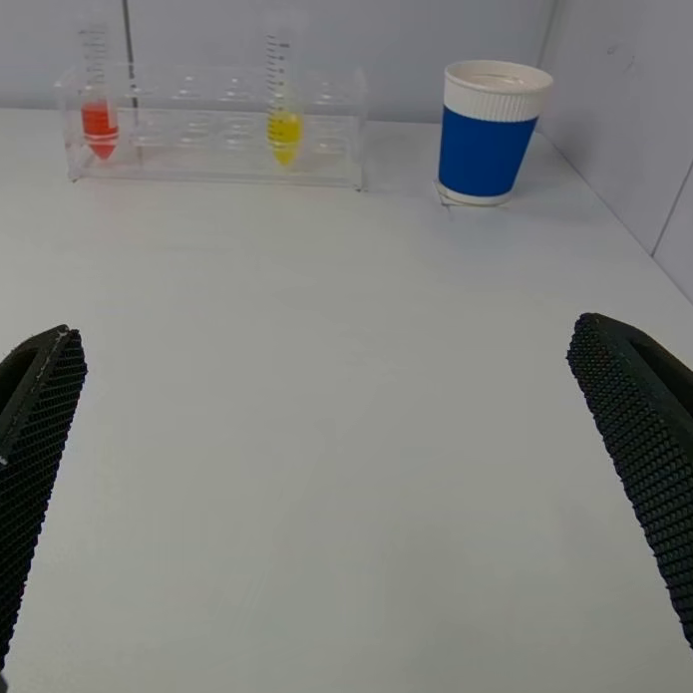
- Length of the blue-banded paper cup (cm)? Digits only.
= 10.9
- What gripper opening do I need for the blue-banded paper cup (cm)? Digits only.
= 6.3
